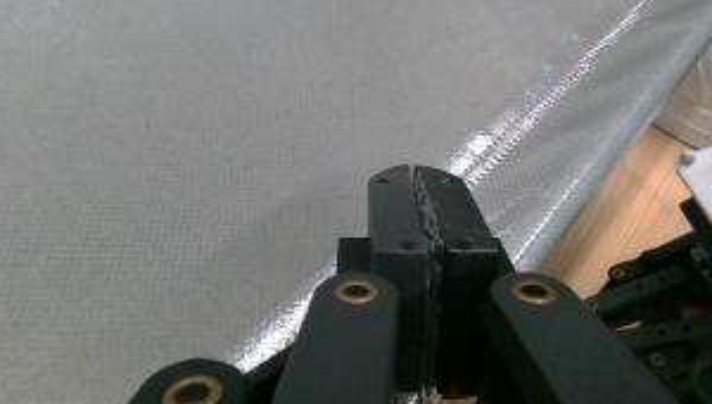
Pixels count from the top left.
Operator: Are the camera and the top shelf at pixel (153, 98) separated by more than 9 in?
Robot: no
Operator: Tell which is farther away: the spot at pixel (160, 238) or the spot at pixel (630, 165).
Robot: the spot at pixel (630, 165)
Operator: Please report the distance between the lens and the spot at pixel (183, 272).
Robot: 6.0 in
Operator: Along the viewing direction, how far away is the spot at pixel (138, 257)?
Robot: 6.0 in
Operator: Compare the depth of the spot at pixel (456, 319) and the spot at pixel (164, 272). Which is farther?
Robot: the spot at pixel (164, 272)
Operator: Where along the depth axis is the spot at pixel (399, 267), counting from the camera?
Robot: 3.2 in
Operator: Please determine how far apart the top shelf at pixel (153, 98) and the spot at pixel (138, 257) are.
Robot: 2.4 in
